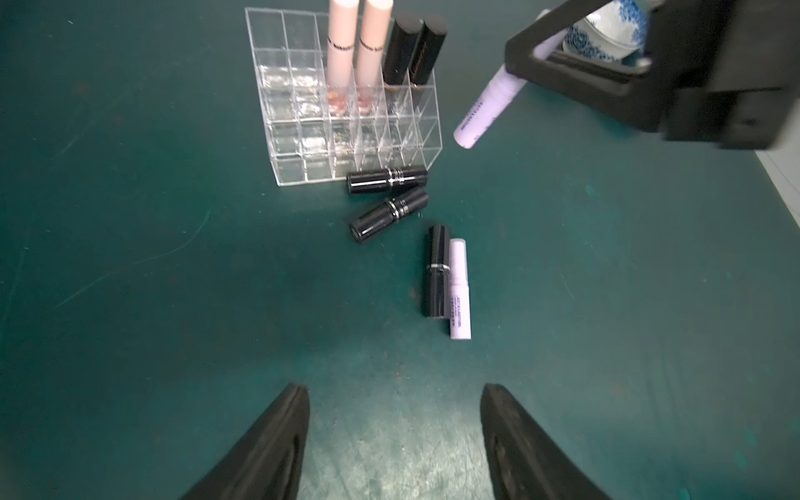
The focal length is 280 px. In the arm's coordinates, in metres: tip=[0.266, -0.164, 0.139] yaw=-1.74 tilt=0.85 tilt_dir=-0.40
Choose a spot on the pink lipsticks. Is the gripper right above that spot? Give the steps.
Pink lipsticks: at (341, 43)
Where the gripper would land: (354, 374)
Offset right in the picture ≈ -0.027 m
Offset up in the picture ≈ 0.207 m
Picture right, in the arm's axes = (cos(yaw), sin(yaw)) = (cos(-1.74), sin(-1.74)) = (-0.168, -0.986)
Picture up, in the arm's axes = (-sin(yaw), cos(yaw)) = (0.986, -0.168)
Move = offset right · picture right + offset up · picture up = -0.027 · (-0.168, -0.986) + 0.207 · (0.986, -0.168) = (0.209, -0.008) m
Goal = tip + move = (0.266, -0.164) + (0.209, -0.008) = (0.475, -0.172) m
Length of the move = √(0.209² + (-0.008)²) = 0.209 m
Lined up (within 0.02 m)? 0.209 ≥ 0.02, so no
